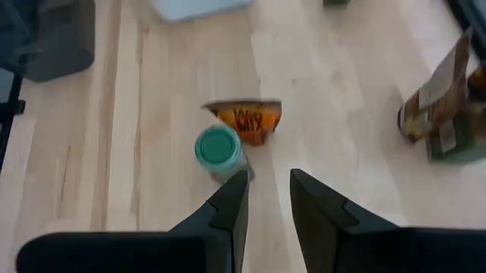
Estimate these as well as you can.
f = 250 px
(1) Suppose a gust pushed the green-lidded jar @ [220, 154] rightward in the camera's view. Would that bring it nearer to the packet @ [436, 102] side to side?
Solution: yes
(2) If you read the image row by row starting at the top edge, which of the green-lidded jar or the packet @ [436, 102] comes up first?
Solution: the packet
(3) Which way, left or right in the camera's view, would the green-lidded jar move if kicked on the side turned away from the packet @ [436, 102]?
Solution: right
